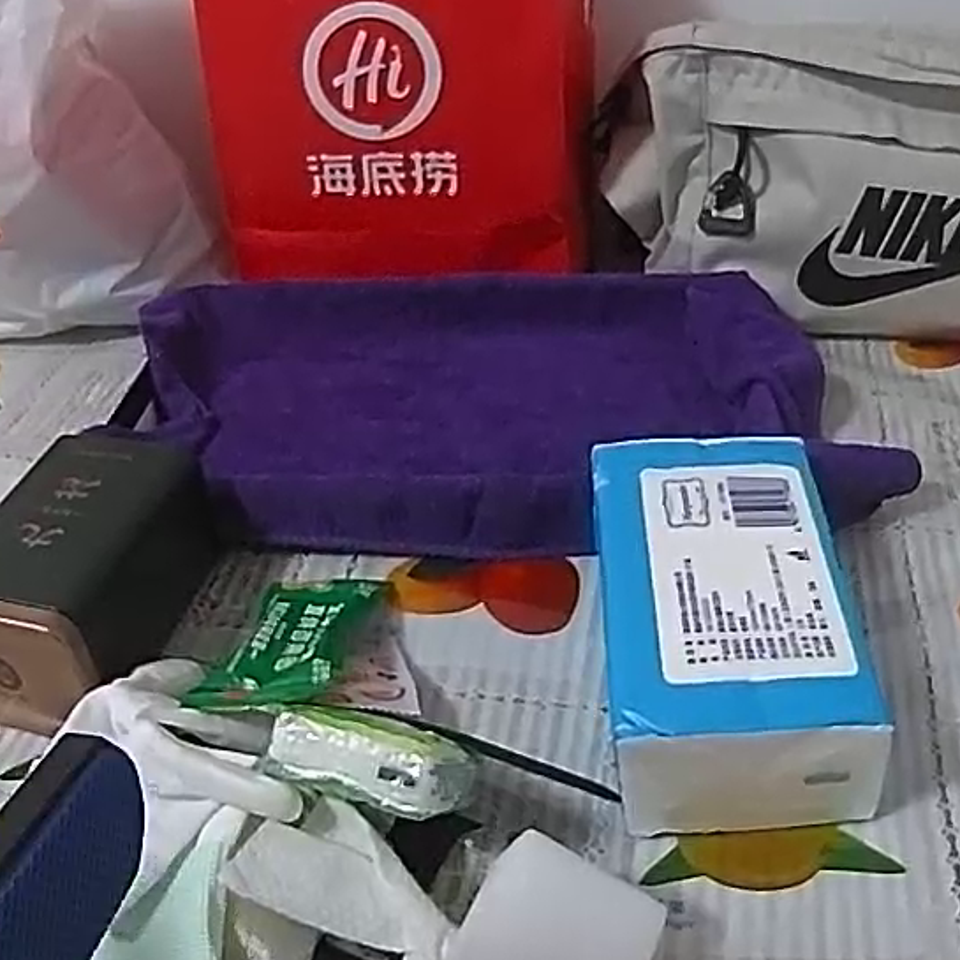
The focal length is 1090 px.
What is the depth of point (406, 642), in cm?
43.6
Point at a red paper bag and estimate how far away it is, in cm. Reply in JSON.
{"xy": [388, 20], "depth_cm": 58.8}
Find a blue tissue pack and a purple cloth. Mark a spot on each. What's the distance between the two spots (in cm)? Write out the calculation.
Blue tissue pack: pixel (751, 712), depth ≈ 33.0 cm
Purple cloth: pixel (427, 418), depth ≈ 57.2 cm
Gap across the image ≈ 16.9 cm
Depth gap = 57.2 − 33.0 = 24.2 cm
Straight-line distance = √(gap across the image² + depth gap²) = √(16.9² + 24.2²) = 29.5 cm
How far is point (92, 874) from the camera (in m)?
0.090
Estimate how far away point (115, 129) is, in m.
0.611
